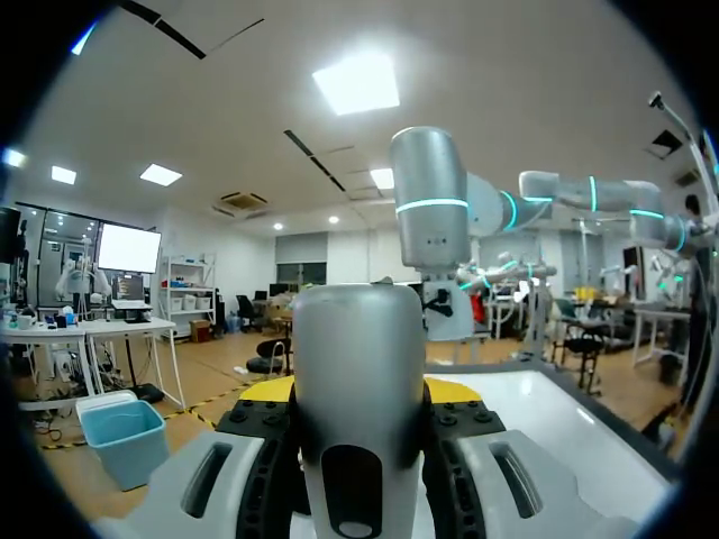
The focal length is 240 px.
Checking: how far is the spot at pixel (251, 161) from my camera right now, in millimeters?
Roughly 2504 millimeters from the viewpoint.
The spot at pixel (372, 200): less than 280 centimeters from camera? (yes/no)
No.
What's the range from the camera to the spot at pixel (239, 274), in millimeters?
I'd say 5050 millimeters.
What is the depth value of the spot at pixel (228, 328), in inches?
Its depth is about 177.0 inches.
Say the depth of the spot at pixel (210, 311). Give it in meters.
About 4.049 meters from the camera.
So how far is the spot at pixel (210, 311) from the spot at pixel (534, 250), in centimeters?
Straight line: 678.6 centimeters.
